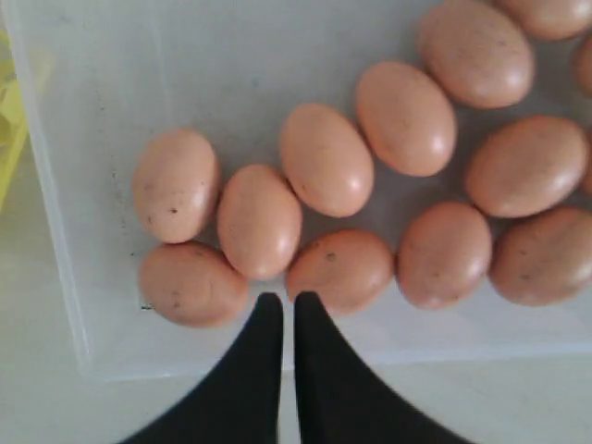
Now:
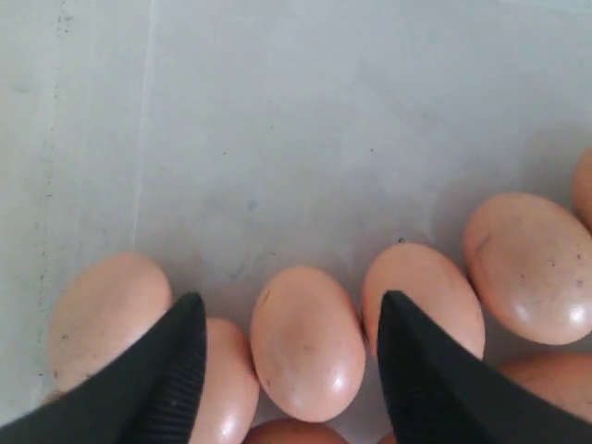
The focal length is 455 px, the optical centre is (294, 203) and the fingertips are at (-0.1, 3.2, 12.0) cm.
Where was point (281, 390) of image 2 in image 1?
[315, 196]
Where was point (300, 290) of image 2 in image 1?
[309, 116]
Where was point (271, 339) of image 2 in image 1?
[297, 160]
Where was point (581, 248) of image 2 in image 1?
[491, 19]
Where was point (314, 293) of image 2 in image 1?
[319, 116]
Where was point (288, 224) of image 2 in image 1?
[287, 90]
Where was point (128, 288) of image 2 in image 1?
[183, 147]
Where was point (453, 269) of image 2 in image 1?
[416, 70]
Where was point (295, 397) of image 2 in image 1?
[326, 199]
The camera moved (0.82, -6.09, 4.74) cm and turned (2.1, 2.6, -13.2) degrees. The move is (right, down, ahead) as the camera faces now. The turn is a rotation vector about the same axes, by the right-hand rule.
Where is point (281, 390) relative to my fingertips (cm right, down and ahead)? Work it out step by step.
In image 1: (315, 196)
Lens distortion: small
Corrected for the turn = (315, 196) rotated by (-2.1, -2.6, 13.2) degrees = (294, 215)
Parallax in y = 215 - 390 = -175 px
Pixels from centre = 215 - 203 = 12 px
Depth = (focal length * move down - pixels from centre * move ahead) / parallax = (455 * (-6.09) - 12 * 4.74) / (-175) = (-2770.95 - 56.88) / (-175) = -2827.83 / (-175) = 16.2 cm
Right of the camera = (x - centre x) * depth / focal length = (281 - 294) * 16.2 / 455 = -0.5 cm
Down from the camera = (y - centre y) * depth / focal length = (390 - 203) * 16.2 / 455 = 6.7 cm
Offset = (right, down, depth) - fingertips = (-0.5, 6.7, 16.2) - (-0.1, 3.2, 12.0) = (-0.4, 3.5, 4.2) cm
Would the fingertips close on that exact spot? no
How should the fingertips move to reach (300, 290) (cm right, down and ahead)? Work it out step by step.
In image 1: (309, 116)
Lens distortion: small
Corrected for the turn = (309, 116) rotated by (-2.1, -2.6, 13.2) degrees = (306, 136)
Parallax in y = 136 - 290 = -154 px
Pixels from centre = 136 - 203 = -67 px
Depth = (focal length * move down - pixels from centre * move ahead) / parallax = (455 * (-6.09) - (-67) * 4.74) / (-154) = (-2770.95 - (-317.58)) / (-154) = -2453.37 / (-154) = 15.9 cm
Right of the camera = (x - centre x) * depth / focal length = (300 - 294) * 15.9 / 455 = 0.2 cm
Down from the camera = (y - centre y) * depth / focal length = (290 - 203) * 15.9 / 455 = 3.0 cm
Offset = (right, down, depth) - fingertips = (0.2, 3.0, 15.9) - (-0.1, 3.2, 12.0) = (0.3, -0.2, 3.9) cm
Would the fingertips close on that exact spot? no
